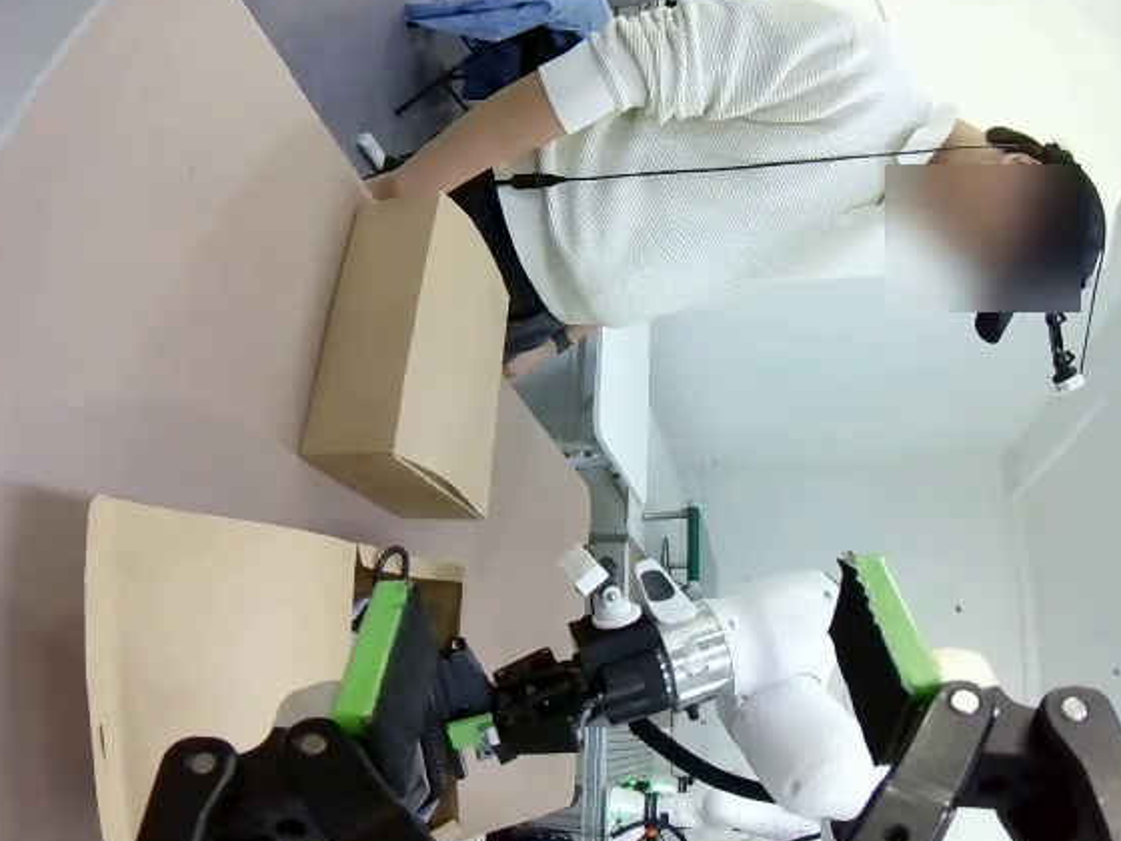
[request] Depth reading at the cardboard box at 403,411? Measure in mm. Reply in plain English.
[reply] Somewhere near 523 mm.
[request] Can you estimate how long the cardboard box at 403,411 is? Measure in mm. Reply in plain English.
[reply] 277 mm, roughly.
